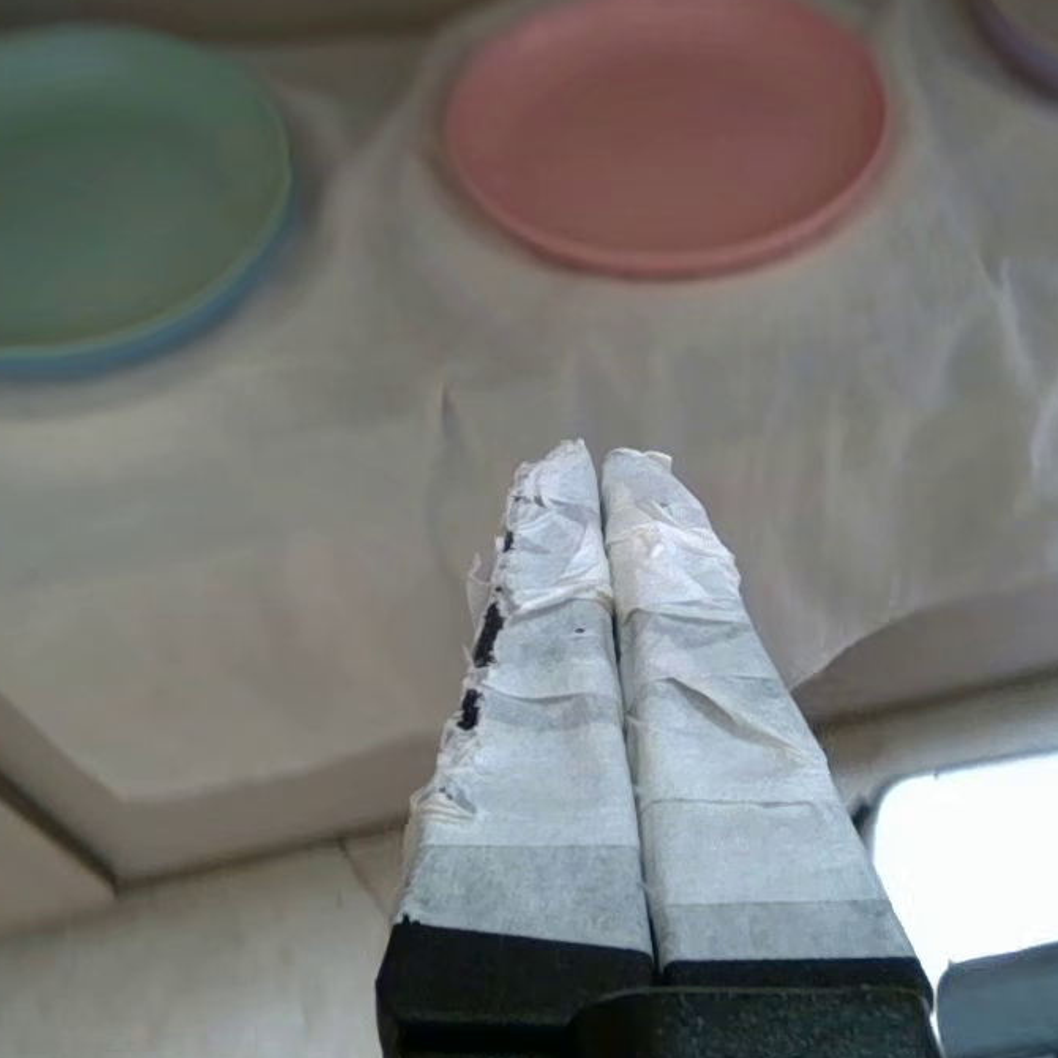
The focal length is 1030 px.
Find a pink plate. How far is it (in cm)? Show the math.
Position in the image: (668, 117)
Edges: (446, 127), (886, 127)
Span in pixels = 886 - 446 = 440 px
Physical span ~ 20.3 cm
Distance from the camera = focal length * physical span / span in pixels = 1030 * 20.3 / 440 = 47.5 cm
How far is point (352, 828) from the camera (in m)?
0.77
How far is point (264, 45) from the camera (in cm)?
60.1
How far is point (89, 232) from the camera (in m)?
0.45
